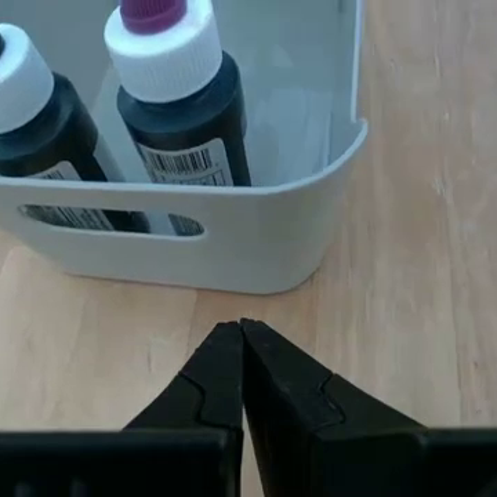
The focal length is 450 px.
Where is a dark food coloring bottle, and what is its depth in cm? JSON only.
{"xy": [180, 97], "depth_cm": 11.0}
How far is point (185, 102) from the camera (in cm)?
11.3
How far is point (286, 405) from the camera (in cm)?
6.7
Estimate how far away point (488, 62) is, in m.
0.204
